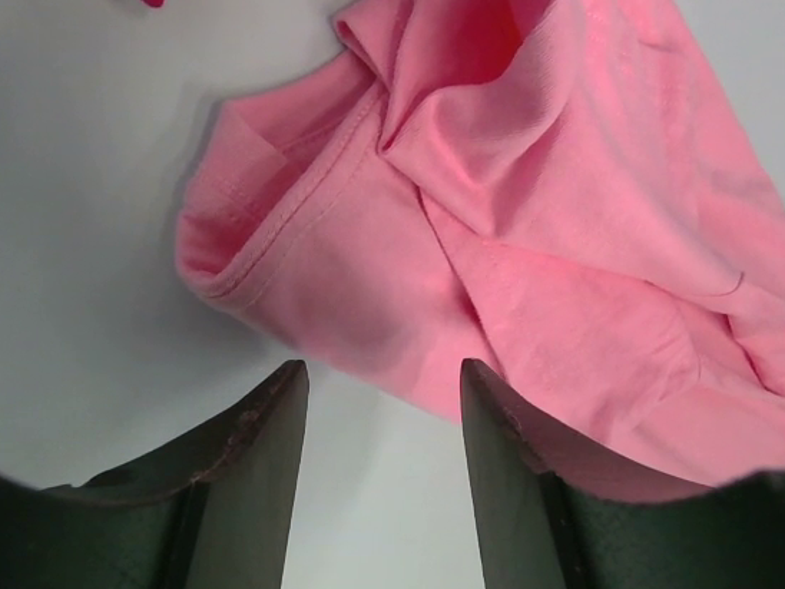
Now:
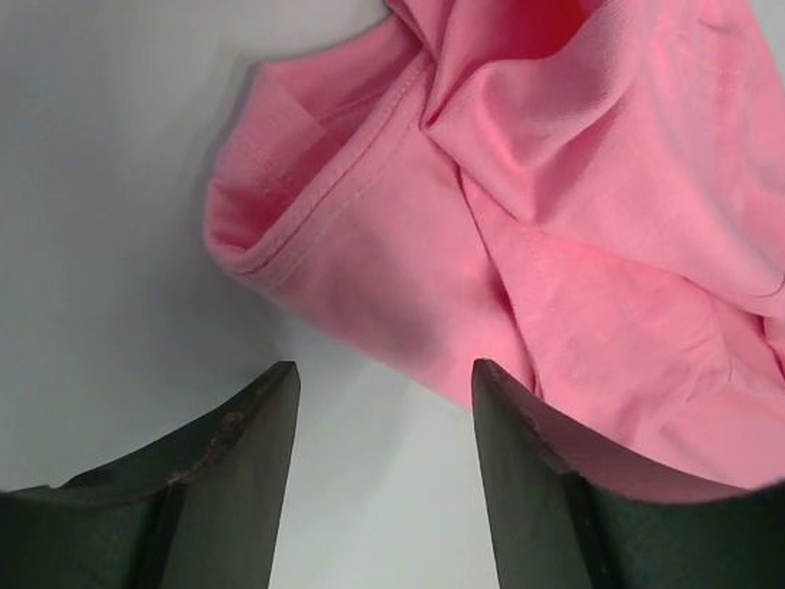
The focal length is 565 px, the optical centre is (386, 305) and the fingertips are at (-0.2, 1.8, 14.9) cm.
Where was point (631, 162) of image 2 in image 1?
[577, 174]
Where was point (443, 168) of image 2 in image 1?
[403, 189]
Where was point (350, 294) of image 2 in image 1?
[319, 312]
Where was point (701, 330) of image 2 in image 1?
[667, 331]
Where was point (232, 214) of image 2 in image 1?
[202, 242]
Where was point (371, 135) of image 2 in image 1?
[330, 161]
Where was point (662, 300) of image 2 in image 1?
[627, 303]
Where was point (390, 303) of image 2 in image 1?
[358, 319]
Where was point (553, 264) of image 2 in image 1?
[516, 274]
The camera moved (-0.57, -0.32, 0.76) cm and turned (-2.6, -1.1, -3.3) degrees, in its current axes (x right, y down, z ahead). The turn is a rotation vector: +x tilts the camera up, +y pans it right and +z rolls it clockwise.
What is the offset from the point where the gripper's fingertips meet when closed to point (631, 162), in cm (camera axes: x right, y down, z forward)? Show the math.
Same point in image 1: (577, 174)
Lens distortion: small
With the camera's turn undone = (577, 174) rotated by (2.6, 1.1, 3.3) degrees = (600, 157)
Disparity in x = 600 - 631 = -31 px
Pixels from centre = 600 - 386 = 214 px
Depth = (focal length * move right - pixels from centre * move ahead) / disparity = (565 * (-0.57) - 214 * 0.76) / (-31) = (-322.05 - 162.64) / (-31) = -484.69 / (-31) = 15.6 cm
Right of the camera = (x - centre x) * depth / focal length = (631 - 386) * 15.6 / 565 = 6.8 cm
Down from the camera = (y - centre y) * depth / focal length = (162 - 305) * 15.6 / 565 = -3.9 cm
From the fingertips = (right, down, depth) - fingertips = (6.8, -3.9, 15.6) - (-0.2, 1.8, 14.9) = (7.0, -5.7, 0.7) cm
If I closed now, would that point be between the fingertips? no
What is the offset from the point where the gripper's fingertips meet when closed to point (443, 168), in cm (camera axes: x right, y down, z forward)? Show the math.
Same point in image 1: (403, 189)
Lens distortion: small
With the camera's turn undone = (403, 189) rotated by (2.6, 1.1, 3.3) degrees = (422, 163)
Disparity in x = 422 - 443 = -21 px
Pixels from centre = 422 - 386 = 36 px
Depth = (focal length * move right - pixels from centre * move ahead) / disparity = (565 * (-0.57) - 36 * 0.76) / (-21) = (-322.05 - 27.36) / (-21) = -349.41 / (-21) = 16.6 cm
Right of the camera = (x - centre x) * depth / focal length = (443 - 386) * 16.6 / 565 = 1.7 cm
Down from the camera = (y - centre y) * depth / focal length = (168 - 305) * 16.6 / 565 = -4.0 cm
From the fingertips = (right, down, depth) - fingertips = (1.7, -4.0, 16.6) - (-0.2, 1.8, 14.9) = (1.9, -5.8, 1.7) cm
If I closed now, would that point be between the fingertips? no
